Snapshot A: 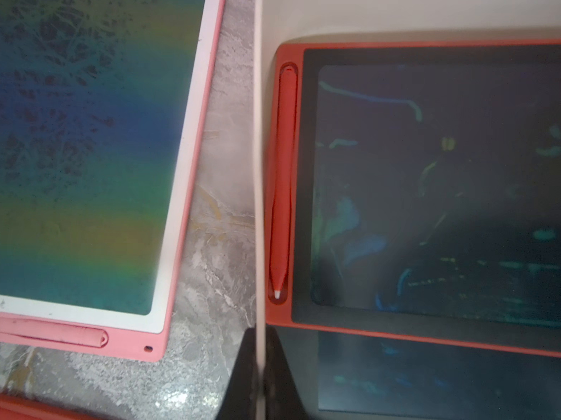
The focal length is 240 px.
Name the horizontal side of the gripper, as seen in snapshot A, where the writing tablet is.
Right.

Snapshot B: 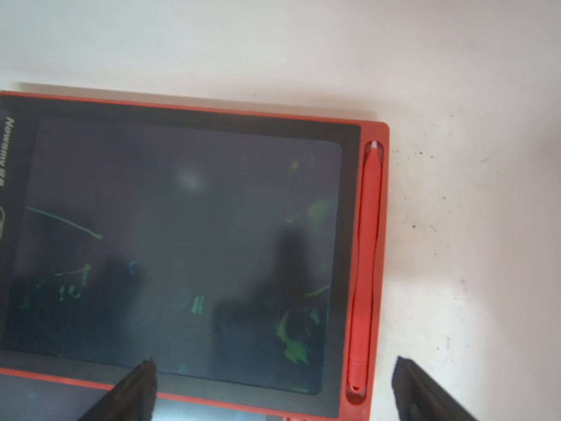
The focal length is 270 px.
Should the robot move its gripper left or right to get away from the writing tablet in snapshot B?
Right.

